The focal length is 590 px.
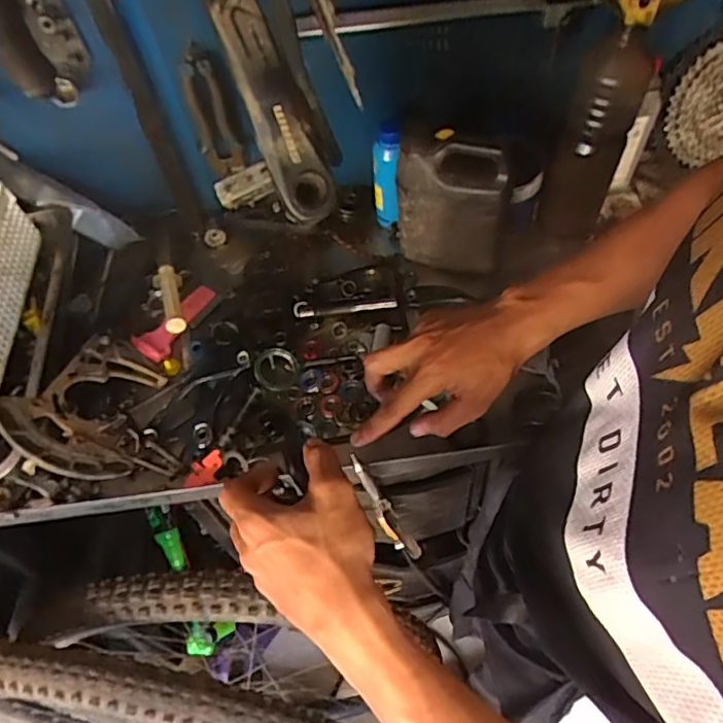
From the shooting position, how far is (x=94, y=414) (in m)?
0.71

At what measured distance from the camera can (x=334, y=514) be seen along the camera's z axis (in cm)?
37.4

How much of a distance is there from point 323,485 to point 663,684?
21.3 centimetres

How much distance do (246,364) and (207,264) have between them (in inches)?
8.33

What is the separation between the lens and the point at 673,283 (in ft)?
1.01

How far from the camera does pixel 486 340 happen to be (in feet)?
1.59

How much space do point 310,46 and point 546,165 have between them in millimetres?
319

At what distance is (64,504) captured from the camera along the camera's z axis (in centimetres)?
63.6

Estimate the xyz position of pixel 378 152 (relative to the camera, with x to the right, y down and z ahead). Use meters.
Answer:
(0.021, -0.258, 0.732)

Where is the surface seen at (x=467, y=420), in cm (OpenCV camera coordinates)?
(8.9, 5.0, 50.0)

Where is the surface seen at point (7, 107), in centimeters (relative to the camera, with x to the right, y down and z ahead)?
(-45.1, -32.4, 75.3)

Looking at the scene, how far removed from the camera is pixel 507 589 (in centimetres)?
48.7

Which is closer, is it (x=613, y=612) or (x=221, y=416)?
(x=613, y=612)

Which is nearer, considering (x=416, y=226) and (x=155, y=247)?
(x=416, y=226)

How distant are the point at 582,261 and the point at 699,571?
1.015ft

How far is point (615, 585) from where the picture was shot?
1.028 ft

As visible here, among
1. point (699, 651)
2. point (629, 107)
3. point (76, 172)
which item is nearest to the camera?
point (699, 651)

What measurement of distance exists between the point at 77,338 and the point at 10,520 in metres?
0.22

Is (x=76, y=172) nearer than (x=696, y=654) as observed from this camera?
No

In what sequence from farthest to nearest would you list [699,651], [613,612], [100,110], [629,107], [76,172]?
[76,172], [100,110], [629,107], [613,612], [699,651]

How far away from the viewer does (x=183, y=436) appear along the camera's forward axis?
0.66m

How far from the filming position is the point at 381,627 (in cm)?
33.7

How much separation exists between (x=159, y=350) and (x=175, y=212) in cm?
24.5
